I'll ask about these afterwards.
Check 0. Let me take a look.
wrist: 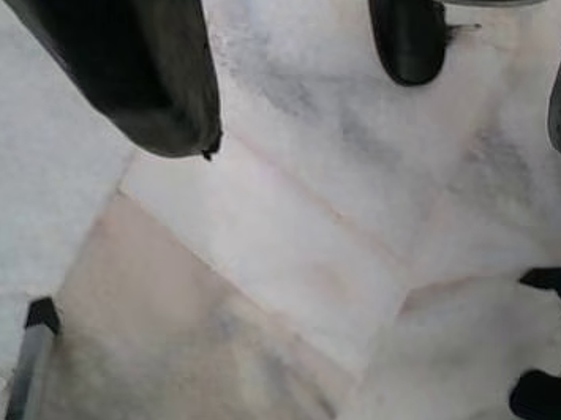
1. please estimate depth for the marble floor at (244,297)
64.7 centimetres
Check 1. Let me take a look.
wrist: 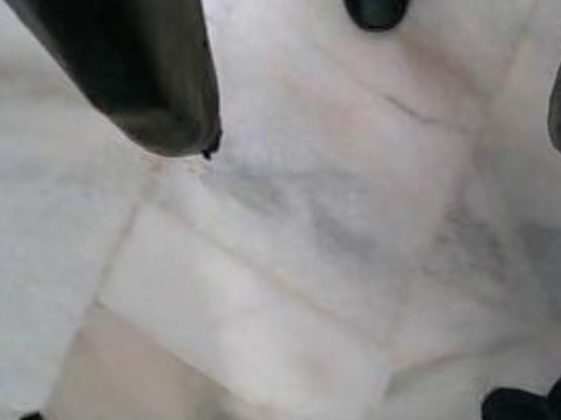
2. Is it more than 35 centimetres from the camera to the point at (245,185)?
yes
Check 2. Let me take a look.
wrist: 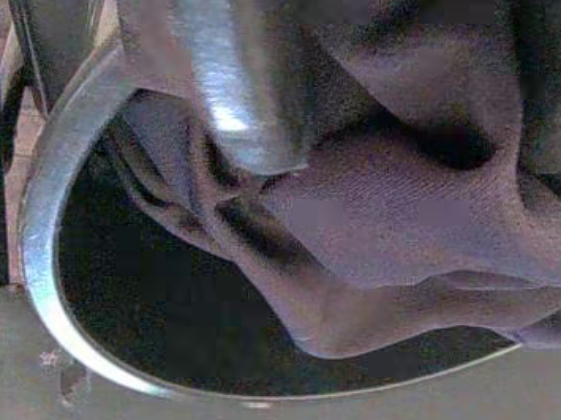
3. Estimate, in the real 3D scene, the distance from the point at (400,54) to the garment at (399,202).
2.3 centimetres
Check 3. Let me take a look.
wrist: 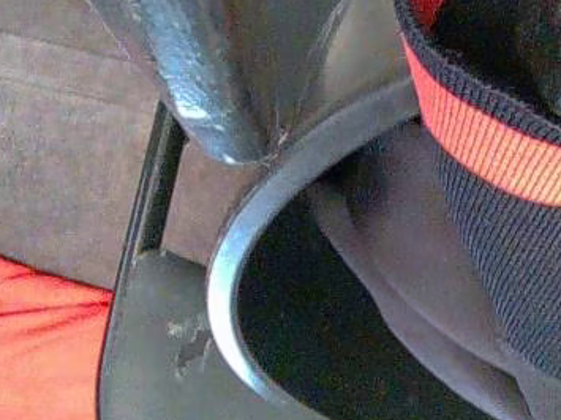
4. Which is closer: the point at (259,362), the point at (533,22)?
the point at (533,22)
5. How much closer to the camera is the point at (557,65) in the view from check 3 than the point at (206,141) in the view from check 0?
2.7 centimetres
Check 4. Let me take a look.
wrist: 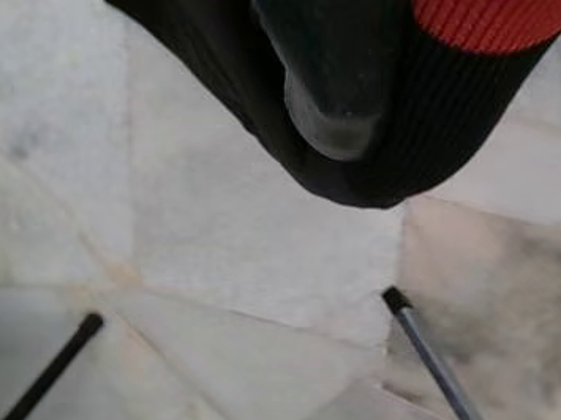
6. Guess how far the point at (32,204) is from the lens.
74.4 centimetres
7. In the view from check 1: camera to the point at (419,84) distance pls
61.0 centimetres
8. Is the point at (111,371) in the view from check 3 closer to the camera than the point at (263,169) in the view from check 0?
yes
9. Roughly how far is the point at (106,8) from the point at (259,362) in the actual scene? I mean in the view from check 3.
17.3 centimetres
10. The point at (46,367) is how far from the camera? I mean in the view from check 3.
64.3 centimetres
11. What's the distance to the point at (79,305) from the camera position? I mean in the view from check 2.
20.2 centimetres
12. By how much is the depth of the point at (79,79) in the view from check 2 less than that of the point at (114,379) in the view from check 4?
71.4 centimetres
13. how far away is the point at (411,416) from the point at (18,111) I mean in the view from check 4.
61.2 centimetres
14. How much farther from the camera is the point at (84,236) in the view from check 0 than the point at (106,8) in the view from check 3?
58.7 centimetres
